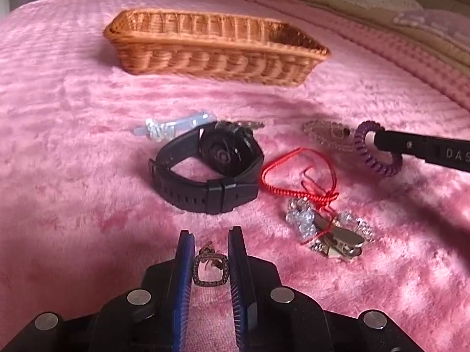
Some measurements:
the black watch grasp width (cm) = 7
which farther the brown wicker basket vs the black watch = brown wicker basket
